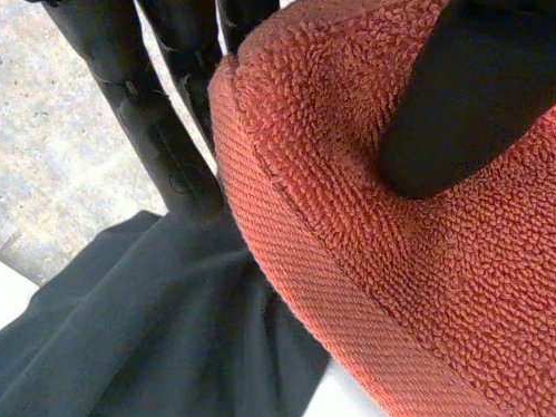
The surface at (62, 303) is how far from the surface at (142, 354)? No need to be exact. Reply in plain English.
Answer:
Measured in 3D, the distance from the surface at (142, 354) to the surface at (62, 303) is 9 cm.
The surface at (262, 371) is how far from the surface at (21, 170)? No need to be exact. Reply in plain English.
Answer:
Measured in 3D, the distance from the surface at (21, 170) to the surface at (262, 371) is 45 cm.
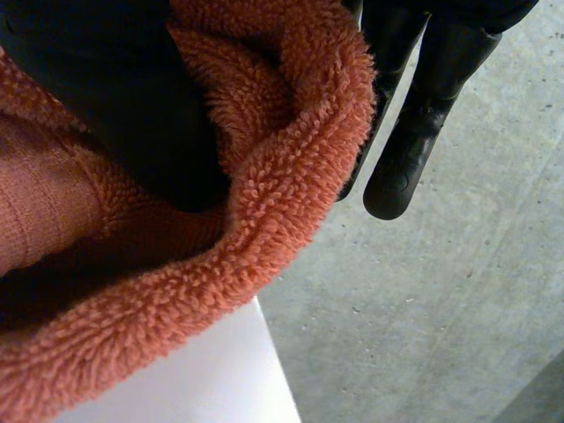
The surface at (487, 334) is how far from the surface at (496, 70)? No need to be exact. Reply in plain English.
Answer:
Measured in 3D, the distance from the surface at (496, 70) to the surface at (487, 334) is 54 cm.
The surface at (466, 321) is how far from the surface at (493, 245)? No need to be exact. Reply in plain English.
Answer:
Measured in 3D, the distance from the surface at (493, 245) to the surface at (466, 321) is 17 cm.
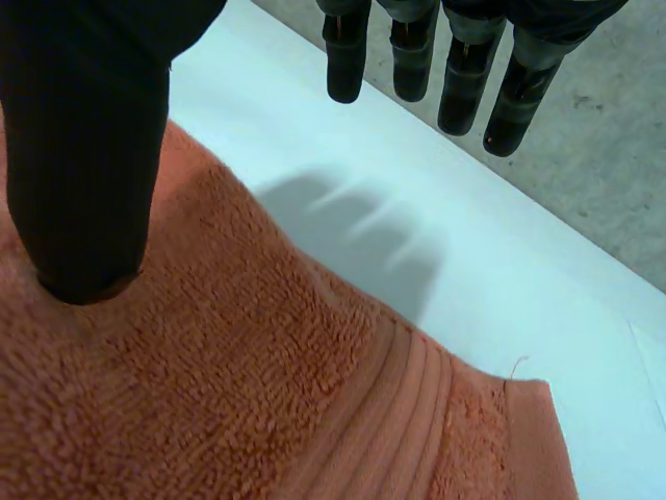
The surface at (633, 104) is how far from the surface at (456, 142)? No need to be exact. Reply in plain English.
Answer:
Measured in 3D, the distance from the surface at (456, 142) to the surface at (633, 104) is 17 cm.
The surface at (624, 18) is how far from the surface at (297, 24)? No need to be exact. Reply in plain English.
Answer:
Measured in 3D, the distance from the surface at (297, 24) to the surface at (624, 18) is 35 cm.
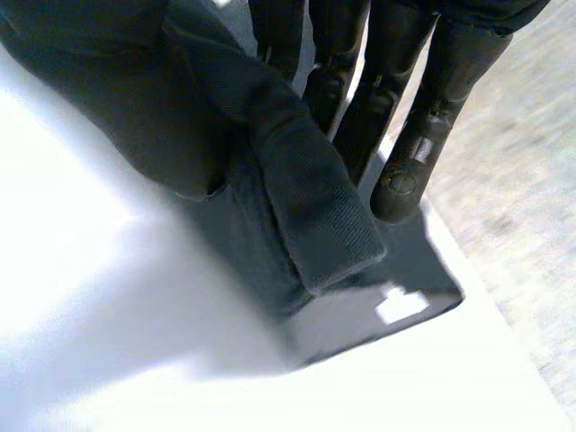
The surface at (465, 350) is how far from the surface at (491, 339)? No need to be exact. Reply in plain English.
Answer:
Measured in 3D, the distance from the surface at (491, 339) to the surface at (465, 350) is 10 cm.
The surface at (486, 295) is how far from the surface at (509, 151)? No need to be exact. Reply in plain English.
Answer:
Measured in 3D, the distance from the surface at (509, 151) to the surface at (486, 295) is 21 cm.
